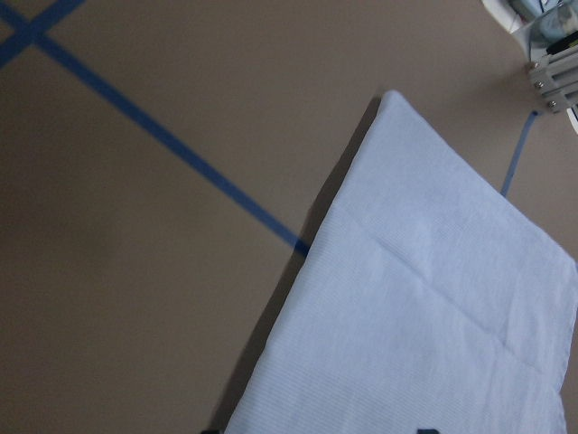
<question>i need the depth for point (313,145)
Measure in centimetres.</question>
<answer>27.0 centimetres</answer>
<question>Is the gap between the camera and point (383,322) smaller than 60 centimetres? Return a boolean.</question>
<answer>true</answer>
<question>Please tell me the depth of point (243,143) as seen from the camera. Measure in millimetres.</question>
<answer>245 millimetres</answer>
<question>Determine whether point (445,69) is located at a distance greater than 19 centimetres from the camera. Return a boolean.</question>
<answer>true</answer>
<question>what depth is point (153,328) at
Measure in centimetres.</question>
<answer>21.0 centimetres</answer>
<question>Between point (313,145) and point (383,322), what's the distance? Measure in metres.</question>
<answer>0.120 metres</answer>
